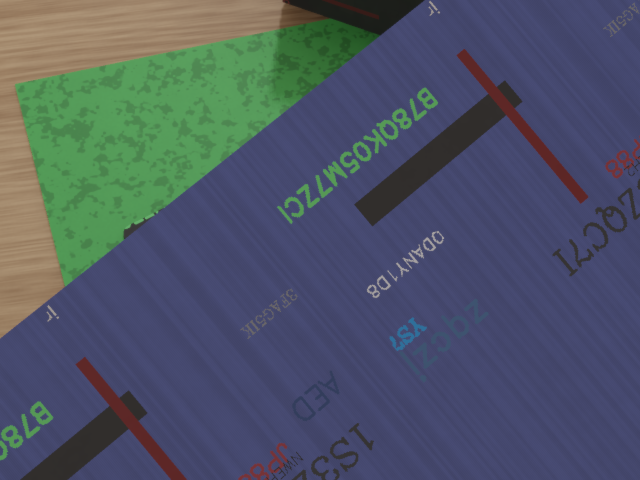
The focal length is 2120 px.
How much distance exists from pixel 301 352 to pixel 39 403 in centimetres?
4.8

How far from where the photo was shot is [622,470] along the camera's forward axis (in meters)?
0.39

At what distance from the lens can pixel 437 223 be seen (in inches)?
15.32

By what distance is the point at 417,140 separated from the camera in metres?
0.39

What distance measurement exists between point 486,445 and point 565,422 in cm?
1.6

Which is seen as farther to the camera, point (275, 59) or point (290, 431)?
point (275, 59)

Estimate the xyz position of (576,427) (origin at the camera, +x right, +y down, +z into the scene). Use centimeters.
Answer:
(4.7, 3.4, 38.7)

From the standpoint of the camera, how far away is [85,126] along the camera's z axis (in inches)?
23.80

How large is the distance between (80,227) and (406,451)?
22.6 cm

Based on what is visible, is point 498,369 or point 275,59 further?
point 275,59

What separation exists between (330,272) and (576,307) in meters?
0.05

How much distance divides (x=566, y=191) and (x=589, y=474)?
0.05m

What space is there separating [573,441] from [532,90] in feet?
0.22

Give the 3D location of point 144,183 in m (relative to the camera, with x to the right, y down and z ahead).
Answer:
(-0.049, -0.016, 0.594)

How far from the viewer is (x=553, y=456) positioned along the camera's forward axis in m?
0.39

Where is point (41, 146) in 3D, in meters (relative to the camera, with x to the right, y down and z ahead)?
(-0.079, -0.027, 0.600)

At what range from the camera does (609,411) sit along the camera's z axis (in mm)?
389

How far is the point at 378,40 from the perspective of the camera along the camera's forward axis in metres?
0.39

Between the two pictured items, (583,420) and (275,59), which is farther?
(275,59)

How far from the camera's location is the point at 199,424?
0.37m

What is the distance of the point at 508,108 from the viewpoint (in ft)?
1.30
